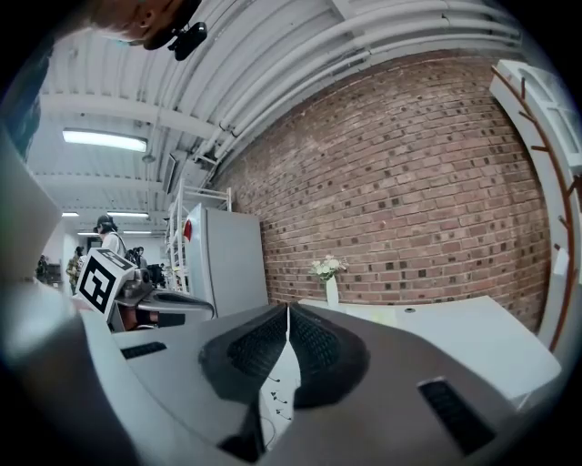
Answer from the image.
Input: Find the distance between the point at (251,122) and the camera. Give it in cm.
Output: Approx. 116.3 cm.
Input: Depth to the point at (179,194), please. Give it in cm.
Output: Approx. 112.7 cm.
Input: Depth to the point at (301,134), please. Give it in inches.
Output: Approx. 40.8 in.
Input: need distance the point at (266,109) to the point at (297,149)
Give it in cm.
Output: Approx. 56.6 cm.
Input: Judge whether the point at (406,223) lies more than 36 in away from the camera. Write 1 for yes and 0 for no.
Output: 0
